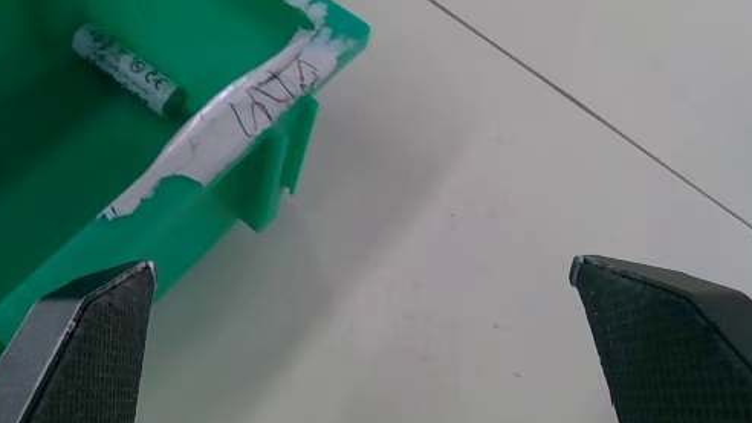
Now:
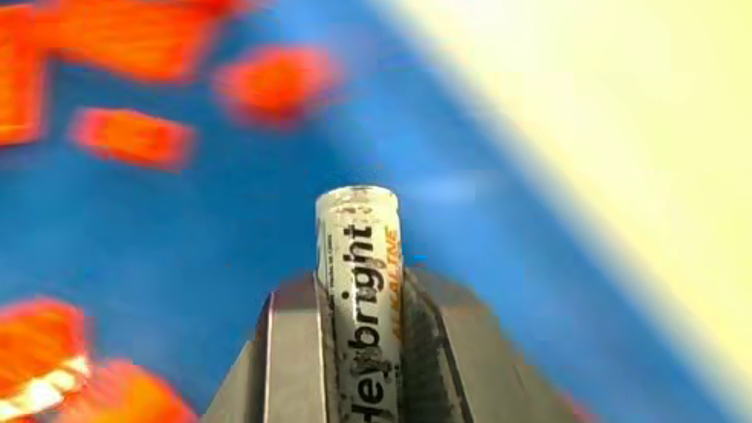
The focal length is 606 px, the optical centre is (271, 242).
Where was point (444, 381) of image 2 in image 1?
on the gripper
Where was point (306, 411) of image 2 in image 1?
moved
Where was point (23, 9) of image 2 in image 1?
out of view
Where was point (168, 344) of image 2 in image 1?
out of view
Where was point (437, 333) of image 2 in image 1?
on the gripper
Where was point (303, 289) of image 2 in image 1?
on the gripper
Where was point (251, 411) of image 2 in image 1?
on the gripper
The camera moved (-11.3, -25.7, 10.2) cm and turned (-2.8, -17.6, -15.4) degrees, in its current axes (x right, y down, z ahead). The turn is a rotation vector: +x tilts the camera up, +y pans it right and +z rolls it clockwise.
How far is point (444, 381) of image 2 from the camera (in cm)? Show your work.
Match in image 1: it moves with the camera, so can't triangulate
Depth: about 6.8 cm
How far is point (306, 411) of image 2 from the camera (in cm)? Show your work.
Match in image 1: it moved, so can't triangulate
Depth: about 6.5 cm
